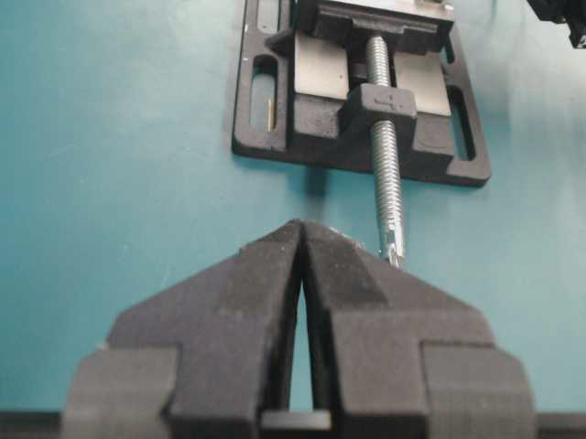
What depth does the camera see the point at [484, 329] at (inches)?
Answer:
I'd say 3.1 in.
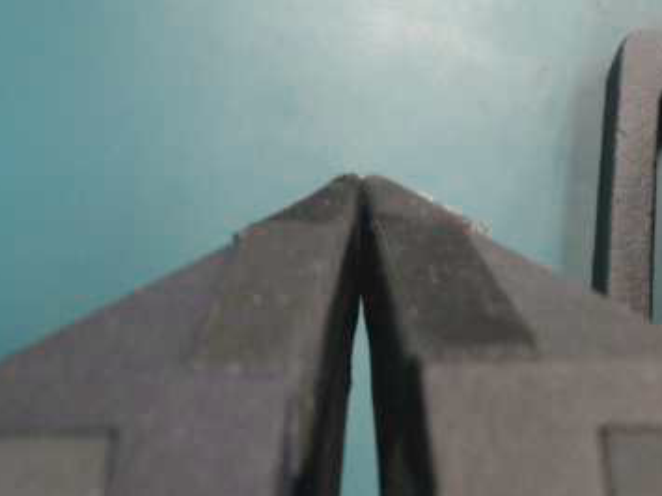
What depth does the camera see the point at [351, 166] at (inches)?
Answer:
I'd say 9.0 in.
